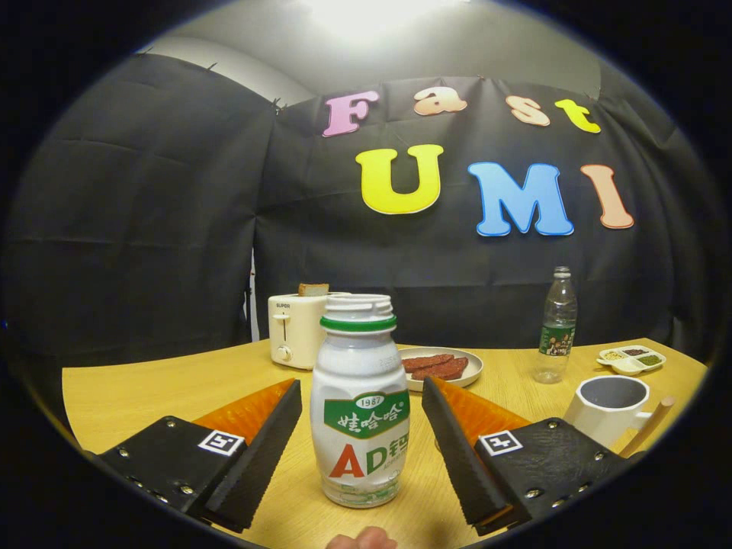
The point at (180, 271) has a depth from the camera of 653 mm.
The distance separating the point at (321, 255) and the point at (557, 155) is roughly 973 mm.
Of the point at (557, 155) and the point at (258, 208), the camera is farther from the point at (258, 208).
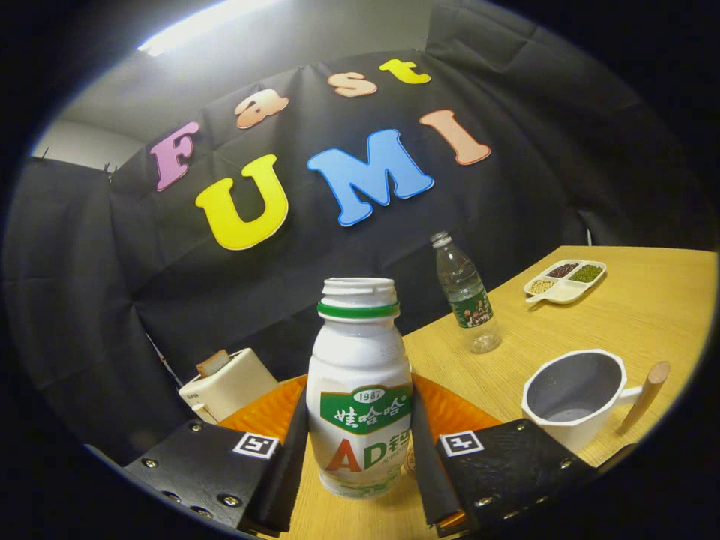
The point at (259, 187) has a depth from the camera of 688 mm.
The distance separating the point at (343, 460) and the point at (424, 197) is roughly 753 mm.
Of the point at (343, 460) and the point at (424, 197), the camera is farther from the point at (424, 197).
